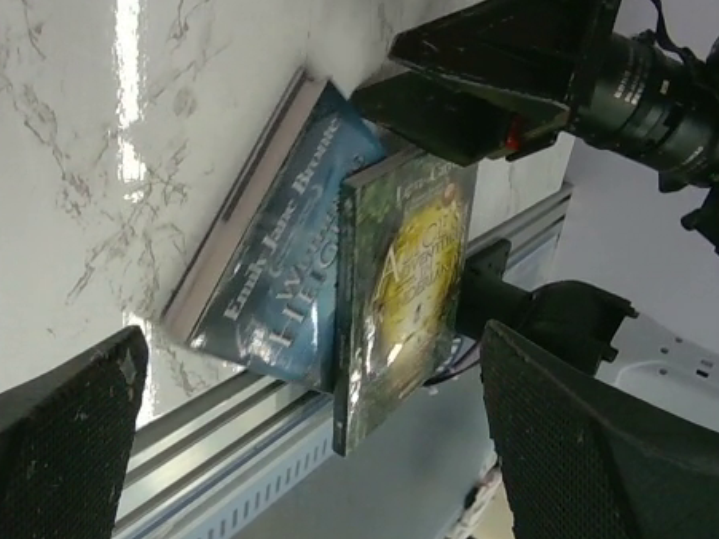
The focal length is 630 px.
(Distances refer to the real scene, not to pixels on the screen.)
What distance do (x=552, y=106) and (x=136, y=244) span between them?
193 millimetres

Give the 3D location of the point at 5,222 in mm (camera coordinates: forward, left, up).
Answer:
(217, 129, 17)

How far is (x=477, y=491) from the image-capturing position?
3.416 ft

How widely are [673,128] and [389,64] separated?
0.160m

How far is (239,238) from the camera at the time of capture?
0.316 metres

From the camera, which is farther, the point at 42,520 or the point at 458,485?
the point at 458,485

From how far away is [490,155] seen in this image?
36.7 centimetres

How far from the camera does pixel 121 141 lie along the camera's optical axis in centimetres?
24.5

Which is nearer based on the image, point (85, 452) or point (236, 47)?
point (85, 452)

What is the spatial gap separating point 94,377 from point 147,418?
0.740 ft

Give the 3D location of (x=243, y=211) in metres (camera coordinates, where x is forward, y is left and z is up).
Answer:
(0.315, 0.059, 0.030)

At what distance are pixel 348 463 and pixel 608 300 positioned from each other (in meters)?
0.262

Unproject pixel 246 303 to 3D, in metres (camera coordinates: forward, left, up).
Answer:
(0.324, 0.059, -0.018)

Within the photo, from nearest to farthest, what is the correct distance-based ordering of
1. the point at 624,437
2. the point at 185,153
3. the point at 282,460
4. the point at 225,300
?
the point at 624,437, the point at 185,153, the point at 225,300, the point at 282,460

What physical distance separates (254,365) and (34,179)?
0.166 meters

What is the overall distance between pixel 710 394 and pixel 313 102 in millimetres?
368

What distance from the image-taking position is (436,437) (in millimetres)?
749

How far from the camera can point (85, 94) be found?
0.736 ft

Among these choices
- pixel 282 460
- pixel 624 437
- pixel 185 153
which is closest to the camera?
pixel 624 437

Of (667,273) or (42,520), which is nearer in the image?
(42,520)

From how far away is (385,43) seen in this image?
36.8 cm

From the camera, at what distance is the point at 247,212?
0.316 metres

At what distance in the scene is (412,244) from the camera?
0.419m
